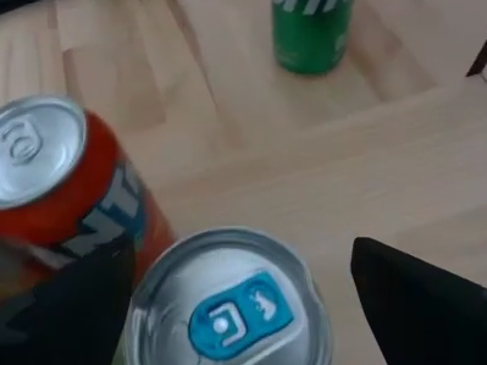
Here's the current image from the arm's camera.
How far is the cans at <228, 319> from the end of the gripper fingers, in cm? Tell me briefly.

From the fingertips, the distance to the cans at <228, 319> comes to 1.9 cm.

